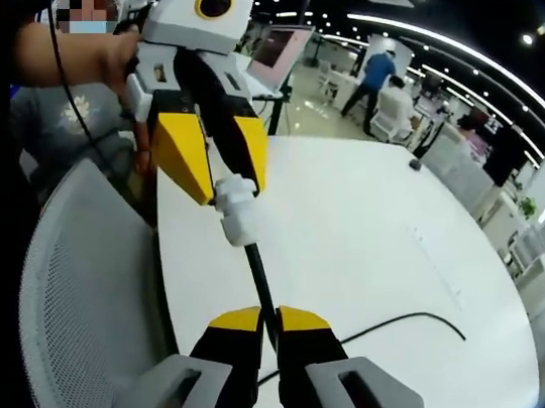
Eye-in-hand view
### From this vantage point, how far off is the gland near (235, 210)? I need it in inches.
about 3.8 inches

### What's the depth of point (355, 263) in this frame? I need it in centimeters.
about 38.6 centimeters

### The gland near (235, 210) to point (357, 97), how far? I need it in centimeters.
about 378.6 centimeters

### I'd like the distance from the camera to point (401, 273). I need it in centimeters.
about 38.7 centimeters

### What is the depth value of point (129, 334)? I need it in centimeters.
about 19.2 centimeters

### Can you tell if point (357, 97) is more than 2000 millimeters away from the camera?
yep

